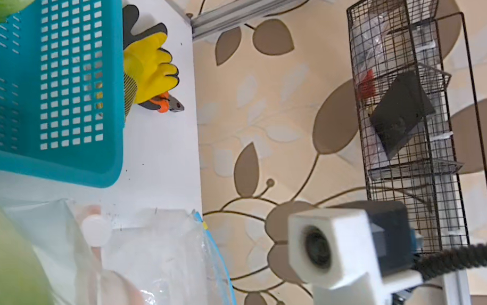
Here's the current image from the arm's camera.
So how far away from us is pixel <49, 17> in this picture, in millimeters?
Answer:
377
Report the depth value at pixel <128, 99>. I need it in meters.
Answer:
0.485
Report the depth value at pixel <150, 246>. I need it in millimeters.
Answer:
528
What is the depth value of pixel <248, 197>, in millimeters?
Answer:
777
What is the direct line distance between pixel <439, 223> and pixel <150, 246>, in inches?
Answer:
17.8
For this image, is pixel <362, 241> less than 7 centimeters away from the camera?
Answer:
Nope
